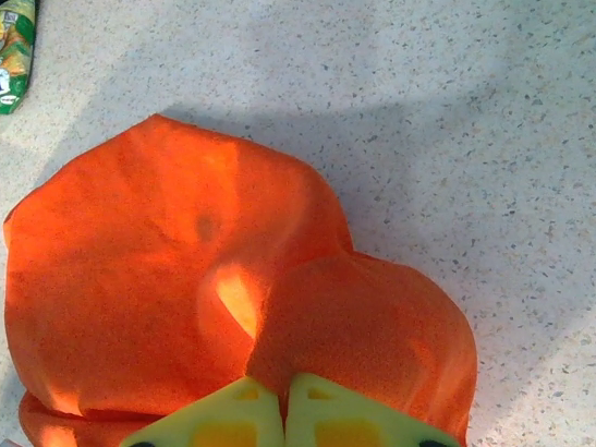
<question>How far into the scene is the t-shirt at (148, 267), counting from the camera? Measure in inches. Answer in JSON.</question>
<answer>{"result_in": 13.2}</answer>
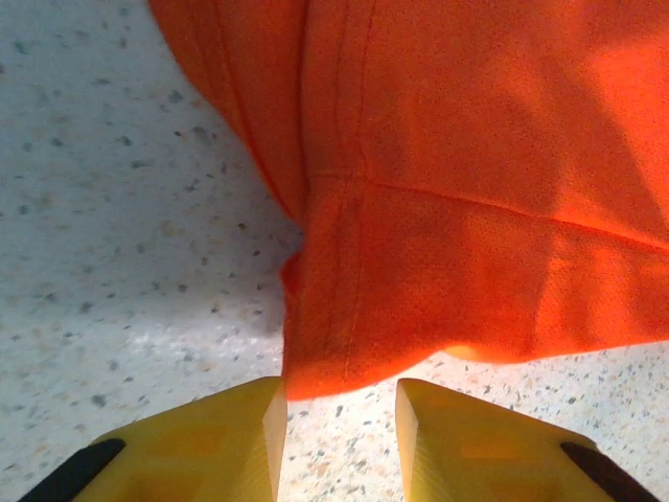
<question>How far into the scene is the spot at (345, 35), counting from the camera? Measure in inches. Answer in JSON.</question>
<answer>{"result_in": 3.9}</answer>
